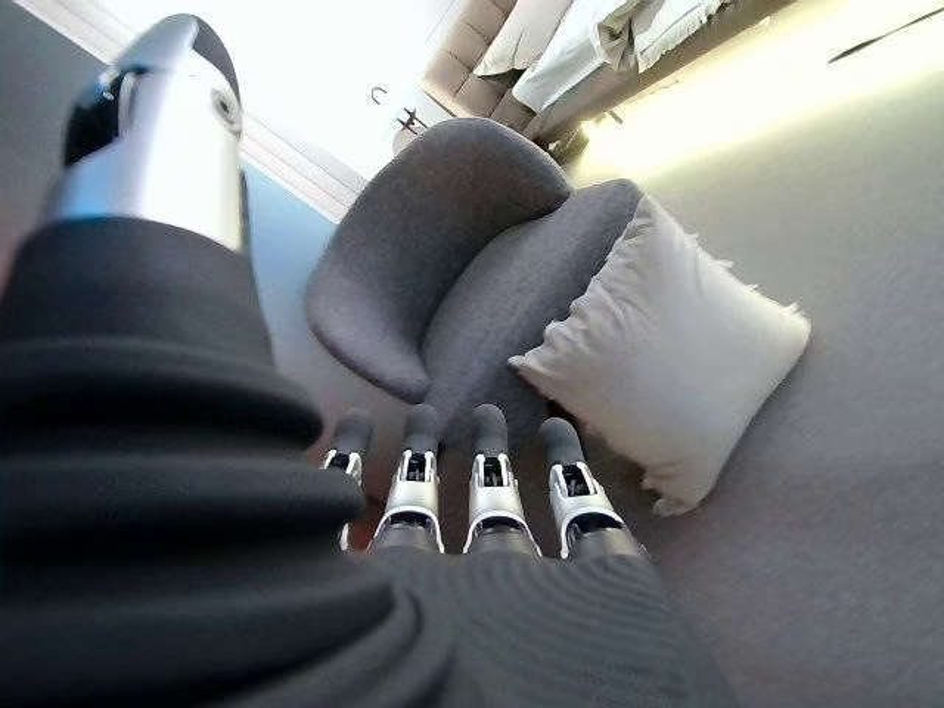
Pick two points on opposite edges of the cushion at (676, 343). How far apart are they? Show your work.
Physical size: about 35.3 cm
Opposite edges: (602, 434), (732, 276)
Apparent size = sqrt((732 - 602)^2 + (434 - 276)^2) = 205 px
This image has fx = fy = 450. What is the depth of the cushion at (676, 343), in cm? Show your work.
Depth = focal length * physical size / apparent size = 450 * 35.3 / 205 = 77.5 cm
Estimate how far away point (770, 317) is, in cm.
78.4
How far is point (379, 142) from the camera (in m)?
2.457
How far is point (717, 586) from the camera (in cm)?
72.0
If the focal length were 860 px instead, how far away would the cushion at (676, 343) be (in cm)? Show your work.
Depth = focal length * physical size / apparent size = 860 * 35.3 / 205 = 148.1 cm
